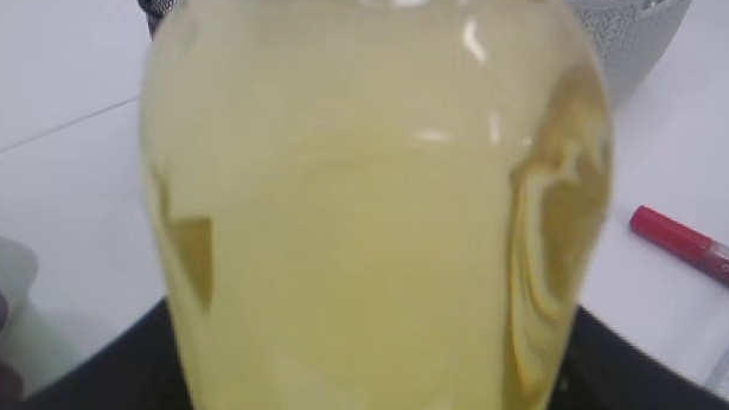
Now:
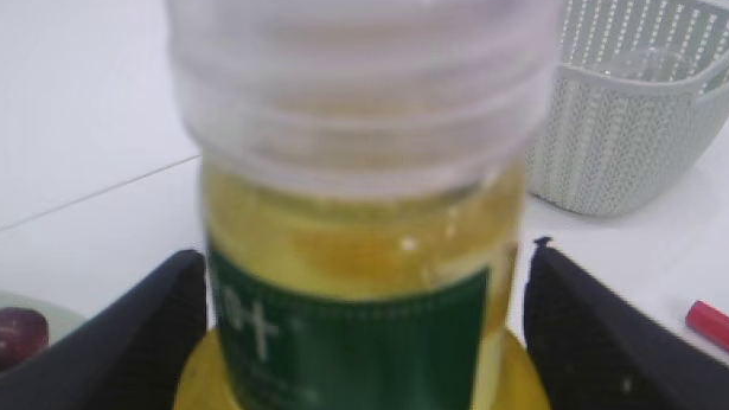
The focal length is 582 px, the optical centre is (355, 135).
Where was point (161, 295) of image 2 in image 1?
on the gripper
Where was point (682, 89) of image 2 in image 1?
[626, 2]
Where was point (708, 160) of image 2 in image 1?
[656, 78]
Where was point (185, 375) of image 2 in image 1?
on the gripper
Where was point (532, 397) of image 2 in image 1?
moved
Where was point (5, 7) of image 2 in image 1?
out of view
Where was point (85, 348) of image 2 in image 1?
on the gripper
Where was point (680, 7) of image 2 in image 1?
out of view
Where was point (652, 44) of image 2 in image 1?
out of view
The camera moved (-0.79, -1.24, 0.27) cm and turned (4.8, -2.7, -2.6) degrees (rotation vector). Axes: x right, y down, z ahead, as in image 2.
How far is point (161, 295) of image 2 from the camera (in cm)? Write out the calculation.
Same point in image 1: it moves with the camera, so can't triangulate
Depth by eye ≈ 9.7 cm
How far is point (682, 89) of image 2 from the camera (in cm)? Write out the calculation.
Same point in image 1: (626, 2)
Lens distortion: small
With the camera's turn undone = (626, 2) rotated by (-4.8, 2.7, 2.6) degrees = (661, 63)
Shift in y = 63 − 89 = -26 px
Pixels from centre = 63 − 135 = -72 px
Depth = (focal length × move down − pixels from centre × move ahead) / shift = (582 × (-1.24) − (-72) × 0.27) / (-26) = (-721.68 − (-19.44)) / (-26) = -702.24 / (-26) = 27.0 cm
